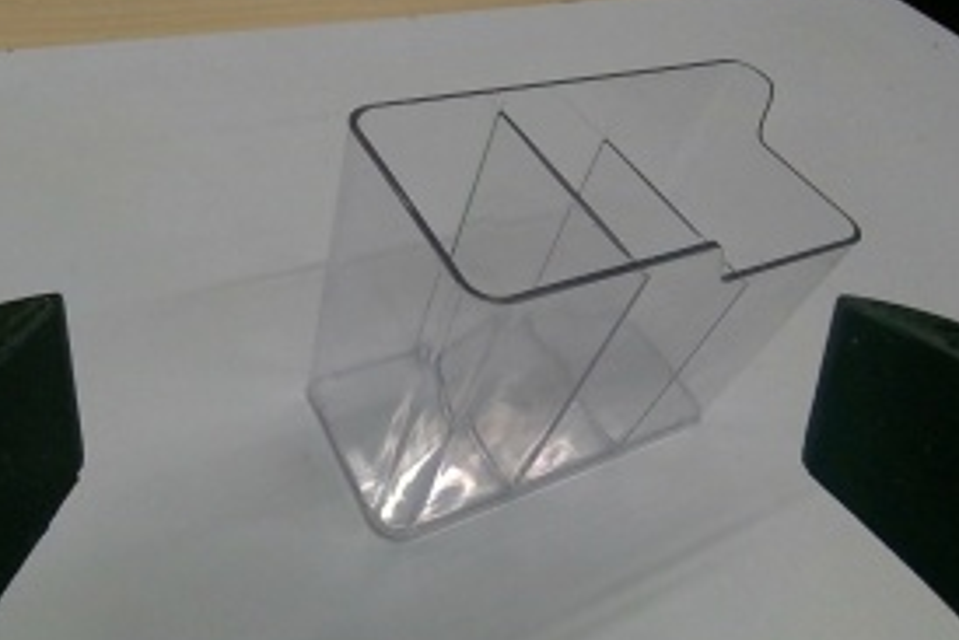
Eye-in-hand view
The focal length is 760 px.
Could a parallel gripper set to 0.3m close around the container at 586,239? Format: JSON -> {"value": true}
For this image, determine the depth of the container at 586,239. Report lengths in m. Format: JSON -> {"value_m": 0.171}
